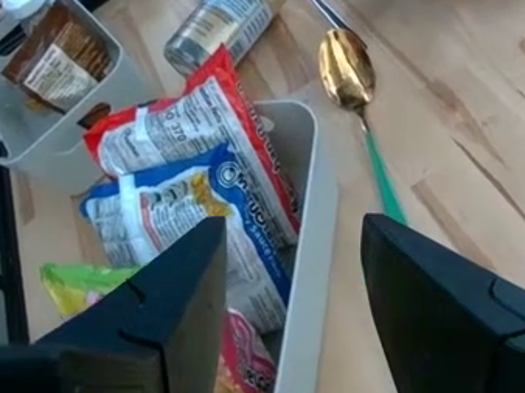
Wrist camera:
Input: Sweeping right in the camera image, does the gripper travel toward or away from the green handle at (x=389, y=198)?
Output: toward
Input: To approach the white bin at (x=47, y=142), should a gripper at the image's centre head right or left in the picture?
Output: left
Input: Suppose a check flags an error unless the green handle at (x=389, y=198) sits right of the gripper from the camera's view. Would the check pass?
Output: yes
